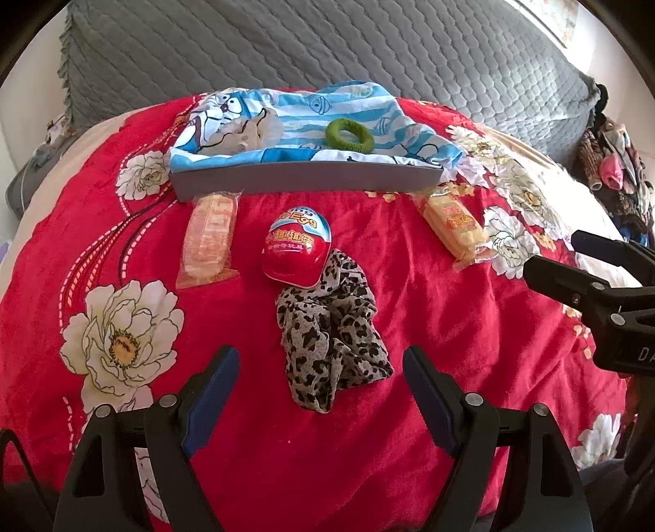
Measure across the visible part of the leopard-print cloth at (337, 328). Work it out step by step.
Real span: about 5.2 cm
Endpoints: (281, 343), (371, 320)
Apparent span = sqrt((371 - 281)^2 + (343 - 320)^2) = 93 px
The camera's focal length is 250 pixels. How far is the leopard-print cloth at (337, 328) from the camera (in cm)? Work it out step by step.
Depth = focal length * real span / apparent span = 250 * 5.2 / 93 = 14.0 cm
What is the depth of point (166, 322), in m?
0.17
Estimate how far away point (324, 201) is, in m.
0.24
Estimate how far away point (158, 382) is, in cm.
12.9
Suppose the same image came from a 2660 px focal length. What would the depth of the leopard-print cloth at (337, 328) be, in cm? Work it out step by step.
Depth = focal length * real span / apparent span = 2660 * 5.2 / 93 = 148.7 cm
